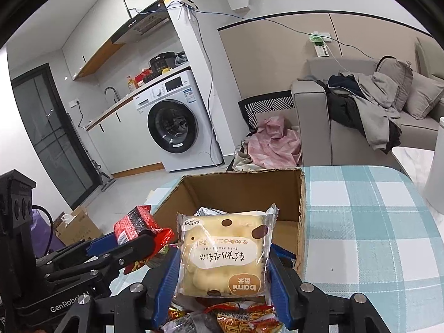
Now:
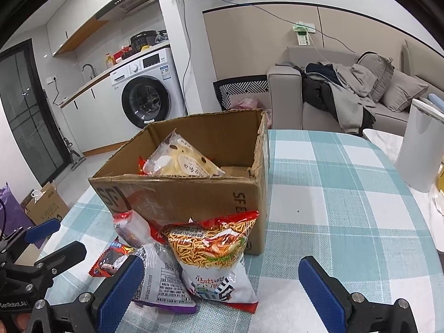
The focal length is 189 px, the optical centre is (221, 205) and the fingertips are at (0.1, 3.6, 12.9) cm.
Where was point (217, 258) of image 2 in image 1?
out of view
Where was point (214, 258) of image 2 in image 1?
out of view
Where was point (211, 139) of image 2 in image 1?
[251, 198]
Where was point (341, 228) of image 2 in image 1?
[370, 285]
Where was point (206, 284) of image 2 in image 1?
out of view
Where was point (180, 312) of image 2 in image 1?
out of view
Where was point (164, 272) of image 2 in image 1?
out of view
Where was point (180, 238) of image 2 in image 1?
[228, 319]
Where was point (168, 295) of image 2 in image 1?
out of view
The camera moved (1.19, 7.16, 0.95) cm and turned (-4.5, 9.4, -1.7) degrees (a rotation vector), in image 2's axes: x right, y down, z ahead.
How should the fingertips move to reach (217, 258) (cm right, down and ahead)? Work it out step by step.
In image 1: out of view, so can't triangulate
Depth ≈ 14.5 cm
Right of the camera = (x − centre x) × depth / focal length = (217 − 221) × 14.5 / 189 = -0.3 cm
Down from the camera = (y − centre y) × depth / focal length = (258 − 205) × 14.5 / 189 = 4.1 cm
Offset = (right, down, depth) − fingertips = (-0.3, 4.1, 14.5) − (0.1, 3.6, 12.9) = (-0.4, 0.5, 1.6) cm
Between the fingers? maybe
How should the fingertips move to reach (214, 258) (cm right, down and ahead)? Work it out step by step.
In image 1: out of view, so can't triangulate
Depth ≈ 14.5 cm
Right of the camera = (x − centre x) × depth / focal length = (214 − 221) × 14.5 / 189 = -0.5 cm
Down from the camera = (y − centre y) × depth / focal length = (258 − 205) × 14.5 / 189 = 4.1 cm
Offset = (right, down, depth) − fingertips = (-0.5, 4.1, 14.5) − (0.1, 3.6, 12.9) = (-0.6, 0.5, 1.6) cm
Between the fingers? maybe
